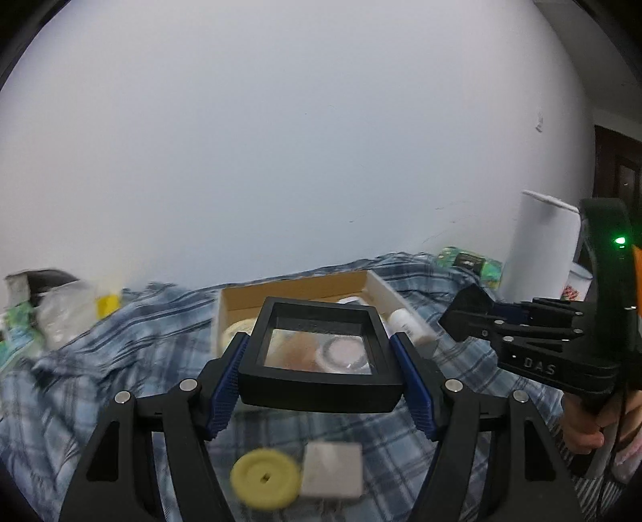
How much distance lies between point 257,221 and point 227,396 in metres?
0.363

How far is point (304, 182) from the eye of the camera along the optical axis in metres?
0.409

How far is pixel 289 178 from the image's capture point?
396 mm

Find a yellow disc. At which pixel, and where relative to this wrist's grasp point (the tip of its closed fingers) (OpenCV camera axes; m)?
(265, 478), offset (-0.044, 0.131, 0.012)

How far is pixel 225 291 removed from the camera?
0.337m

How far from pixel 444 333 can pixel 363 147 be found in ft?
1.153

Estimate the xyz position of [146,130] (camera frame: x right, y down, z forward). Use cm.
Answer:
(-27.1, -21.8, 26.4)

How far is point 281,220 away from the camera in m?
0.423

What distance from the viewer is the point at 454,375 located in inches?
9.59

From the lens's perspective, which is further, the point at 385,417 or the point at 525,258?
the point at 525,258

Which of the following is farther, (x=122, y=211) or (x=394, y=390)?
(x=122, y=211)

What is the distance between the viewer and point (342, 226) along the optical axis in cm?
47.4

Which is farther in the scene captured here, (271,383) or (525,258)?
(525,258)

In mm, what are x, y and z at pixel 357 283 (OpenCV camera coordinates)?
(60, 21, 401)

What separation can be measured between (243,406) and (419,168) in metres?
0.537

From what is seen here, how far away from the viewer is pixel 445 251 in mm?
449

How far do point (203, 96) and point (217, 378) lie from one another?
15.52 inches

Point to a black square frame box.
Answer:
(321,357)

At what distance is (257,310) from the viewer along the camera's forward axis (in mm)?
355
